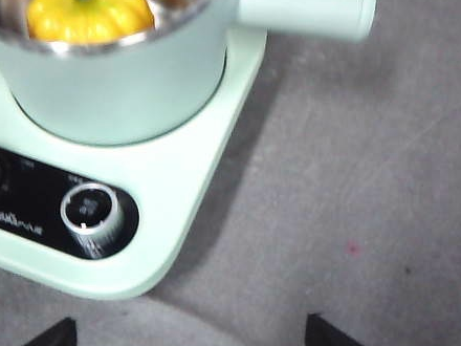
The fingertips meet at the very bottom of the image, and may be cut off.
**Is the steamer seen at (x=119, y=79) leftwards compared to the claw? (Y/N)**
Y

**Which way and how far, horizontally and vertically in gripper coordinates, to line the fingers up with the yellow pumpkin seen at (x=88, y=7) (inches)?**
Left by 2.4 in, up by 3.4 in

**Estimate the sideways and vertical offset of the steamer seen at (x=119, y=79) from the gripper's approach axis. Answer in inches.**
Left by 1.5 in, up by 2.0 in

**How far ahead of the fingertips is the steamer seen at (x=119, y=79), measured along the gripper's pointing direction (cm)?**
15.7 cm

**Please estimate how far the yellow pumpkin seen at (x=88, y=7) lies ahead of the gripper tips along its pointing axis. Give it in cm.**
21.4 cm

